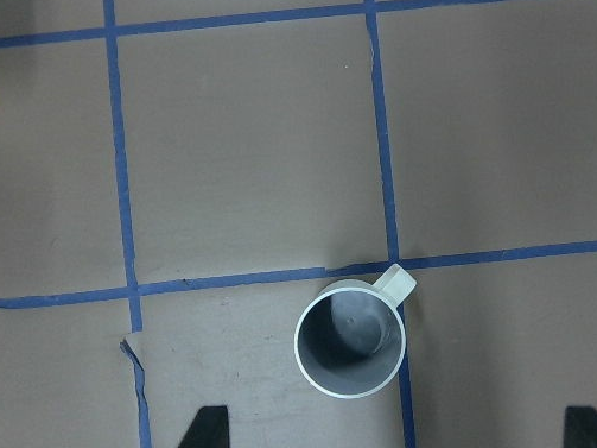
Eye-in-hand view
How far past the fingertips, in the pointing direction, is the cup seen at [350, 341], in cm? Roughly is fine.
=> 33 centimetres
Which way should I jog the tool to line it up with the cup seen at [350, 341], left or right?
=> left
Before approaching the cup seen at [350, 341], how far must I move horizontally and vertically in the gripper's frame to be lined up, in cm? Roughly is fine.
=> 1 centimetre to the left, then 9 centimetres down
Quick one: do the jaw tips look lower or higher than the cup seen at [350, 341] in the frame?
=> lower
